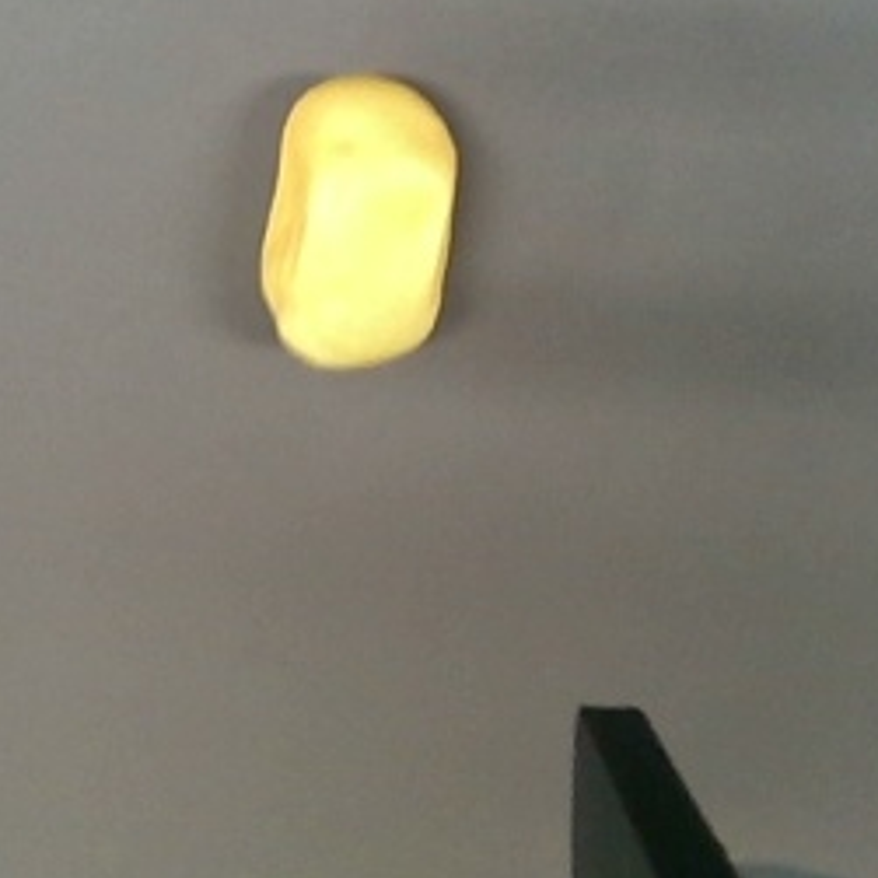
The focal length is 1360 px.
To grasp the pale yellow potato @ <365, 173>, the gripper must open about 5.4 centimeters.
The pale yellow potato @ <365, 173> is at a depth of 39.0 centimeters.
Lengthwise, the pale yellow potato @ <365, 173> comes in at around 8.7 centimeters.
